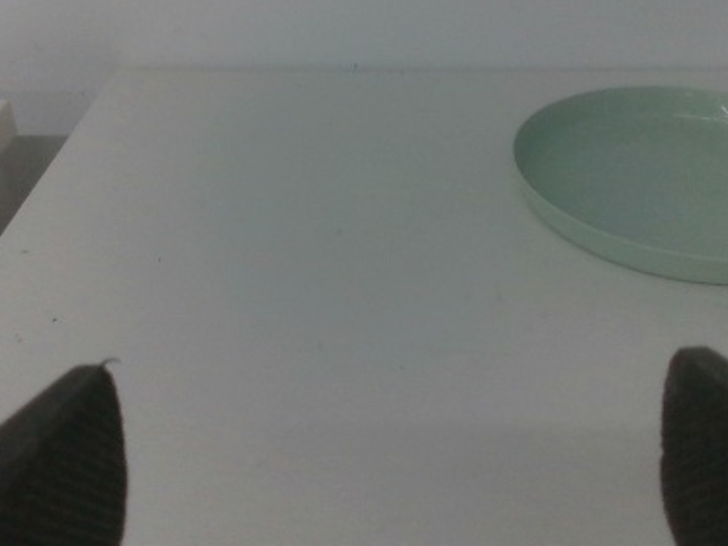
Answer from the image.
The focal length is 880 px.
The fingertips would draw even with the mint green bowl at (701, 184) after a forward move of 13.7 in.
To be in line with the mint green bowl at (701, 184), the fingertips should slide 7.0 in to the right.
